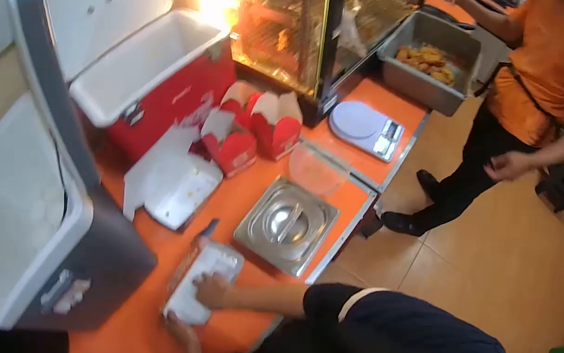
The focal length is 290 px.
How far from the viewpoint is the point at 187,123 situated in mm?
664

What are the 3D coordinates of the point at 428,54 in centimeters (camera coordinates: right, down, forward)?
(59.5, -50.8, 98.1)

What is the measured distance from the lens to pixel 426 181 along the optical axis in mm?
1592

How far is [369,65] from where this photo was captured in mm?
913

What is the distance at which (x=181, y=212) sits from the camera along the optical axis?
0.714 metres

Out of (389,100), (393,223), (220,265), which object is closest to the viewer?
(220,265)

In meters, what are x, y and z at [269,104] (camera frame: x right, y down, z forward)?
(-0.032, -0.193, 0.753)

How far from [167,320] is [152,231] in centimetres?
23.0

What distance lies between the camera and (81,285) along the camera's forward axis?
382mm

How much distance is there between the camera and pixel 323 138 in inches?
31.55

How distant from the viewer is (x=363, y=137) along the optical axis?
797mm

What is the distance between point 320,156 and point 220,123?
277 millimetres

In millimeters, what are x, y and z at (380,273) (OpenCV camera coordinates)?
(514, 491, 1357)

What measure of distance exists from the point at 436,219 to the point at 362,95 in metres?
1.003

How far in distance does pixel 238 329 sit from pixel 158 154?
509mm

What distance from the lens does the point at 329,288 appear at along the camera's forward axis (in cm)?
39.5

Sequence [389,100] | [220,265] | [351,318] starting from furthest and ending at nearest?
1. [389,100]
2. [220,265]
3. [351,318]

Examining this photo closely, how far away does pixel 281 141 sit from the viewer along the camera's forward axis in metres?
0.689

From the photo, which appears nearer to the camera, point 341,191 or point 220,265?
point 220,265

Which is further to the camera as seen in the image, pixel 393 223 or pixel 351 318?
pixel 393 223

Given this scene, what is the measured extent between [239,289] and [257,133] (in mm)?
397

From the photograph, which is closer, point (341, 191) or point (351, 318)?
point (351, 318)

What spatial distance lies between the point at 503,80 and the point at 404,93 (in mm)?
382
